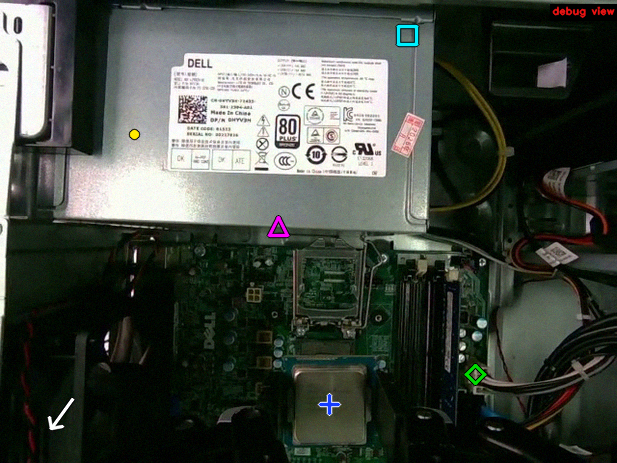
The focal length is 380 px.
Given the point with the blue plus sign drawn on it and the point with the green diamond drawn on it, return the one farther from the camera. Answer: point with the green diamond drawn on it
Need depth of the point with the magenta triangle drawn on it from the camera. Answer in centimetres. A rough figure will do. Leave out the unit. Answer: 14
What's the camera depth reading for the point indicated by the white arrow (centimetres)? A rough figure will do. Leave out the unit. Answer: 13
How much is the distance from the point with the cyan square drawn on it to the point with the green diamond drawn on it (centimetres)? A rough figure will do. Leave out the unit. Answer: 22
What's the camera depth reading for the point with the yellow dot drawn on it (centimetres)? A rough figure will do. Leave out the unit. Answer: 13
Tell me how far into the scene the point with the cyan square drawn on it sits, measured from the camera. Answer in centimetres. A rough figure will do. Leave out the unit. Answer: 14
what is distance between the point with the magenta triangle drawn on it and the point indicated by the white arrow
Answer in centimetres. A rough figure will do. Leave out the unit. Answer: 11
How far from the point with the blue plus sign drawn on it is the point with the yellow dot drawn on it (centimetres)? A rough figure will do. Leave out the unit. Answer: 13
